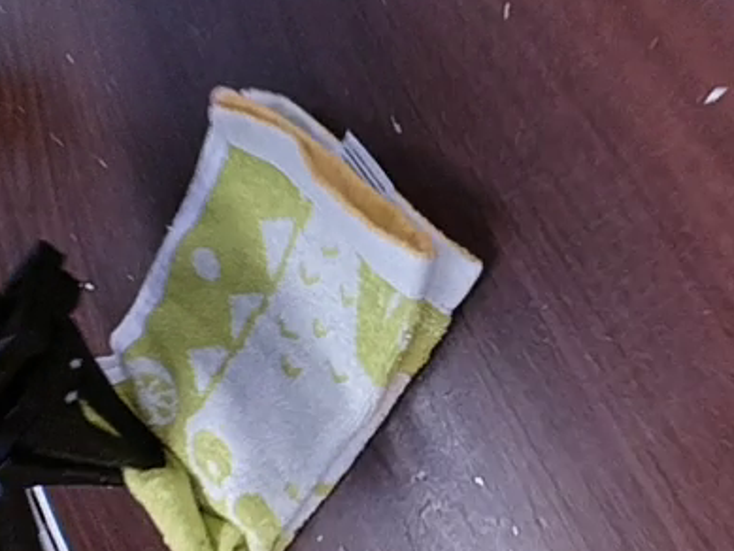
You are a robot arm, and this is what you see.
1. the depth at the spot at x=182, y=208 in inches?
11.2
2. The spot at x=278, y=89 vs the spot at x=21, y=150, which is nearer the lens?
spot at x=278, y=89
3. Measured from the camera, is the spot at x=648, y=402 farther than the spot at x=467, y=166? Write 1 for yes and 0 for no.
0
4. Which has more distance from the camera: the spot at x=210, y=187 or the spot at x=29, y=114?
spot at x=29, y=114
